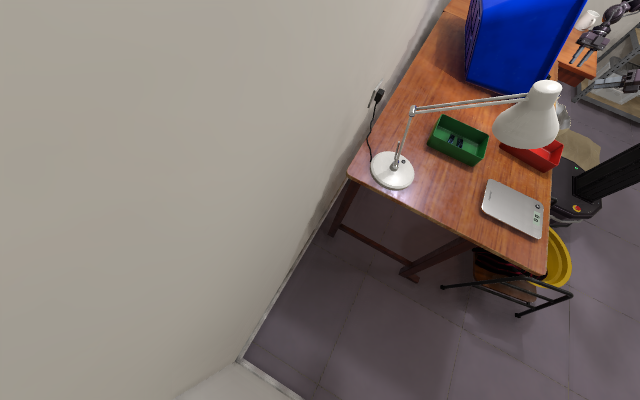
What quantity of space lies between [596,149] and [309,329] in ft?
9.79

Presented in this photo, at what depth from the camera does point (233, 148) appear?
250 millimetres

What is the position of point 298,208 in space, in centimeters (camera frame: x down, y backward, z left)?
(2.4, -71.2, 6.2)

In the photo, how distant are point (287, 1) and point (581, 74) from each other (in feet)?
6.92

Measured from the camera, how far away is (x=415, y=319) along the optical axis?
54.52 inches

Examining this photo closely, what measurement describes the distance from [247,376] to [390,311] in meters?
0.80

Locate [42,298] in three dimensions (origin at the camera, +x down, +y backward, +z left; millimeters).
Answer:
(58, -145, 162)

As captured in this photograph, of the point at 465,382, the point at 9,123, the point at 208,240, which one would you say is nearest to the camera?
the point at 9,123

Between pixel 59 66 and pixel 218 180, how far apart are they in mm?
156

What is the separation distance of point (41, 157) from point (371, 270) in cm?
150.5

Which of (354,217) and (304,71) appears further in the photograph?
(354,217)

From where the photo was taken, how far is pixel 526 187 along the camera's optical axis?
984 mm

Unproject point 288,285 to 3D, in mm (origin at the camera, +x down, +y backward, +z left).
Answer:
(479, -1386, 177)

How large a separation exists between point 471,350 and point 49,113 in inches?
69.98

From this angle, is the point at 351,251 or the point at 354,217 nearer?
the point at 351,251

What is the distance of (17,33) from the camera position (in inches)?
3.45

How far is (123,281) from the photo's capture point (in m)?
0.20

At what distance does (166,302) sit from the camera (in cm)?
28.1

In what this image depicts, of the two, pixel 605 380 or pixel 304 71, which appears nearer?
pixel 304 71

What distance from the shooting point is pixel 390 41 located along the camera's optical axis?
0.73m

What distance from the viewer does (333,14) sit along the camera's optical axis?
305 millimetres

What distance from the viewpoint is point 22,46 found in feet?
0.30

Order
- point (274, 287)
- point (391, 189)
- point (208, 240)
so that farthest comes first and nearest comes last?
point (274, 287)
point (391, 189)
point (208, 240)
